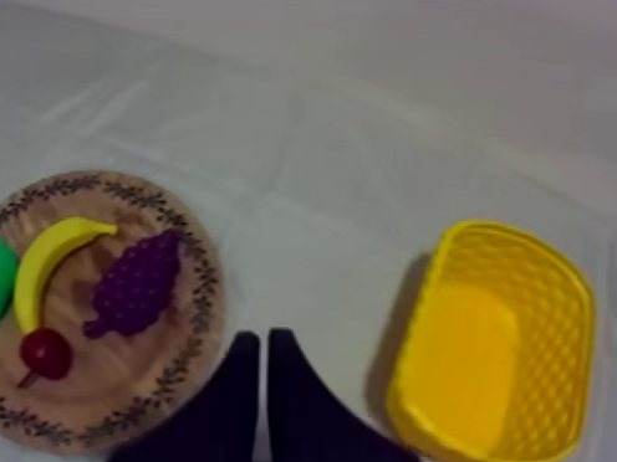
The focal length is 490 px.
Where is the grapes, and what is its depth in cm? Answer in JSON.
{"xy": [138, 286], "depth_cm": 41.0}
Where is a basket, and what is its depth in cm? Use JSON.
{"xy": [490, 343], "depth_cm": 46.8}
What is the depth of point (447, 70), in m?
0.542
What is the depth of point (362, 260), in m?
0.501
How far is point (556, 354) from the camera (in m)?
0.414
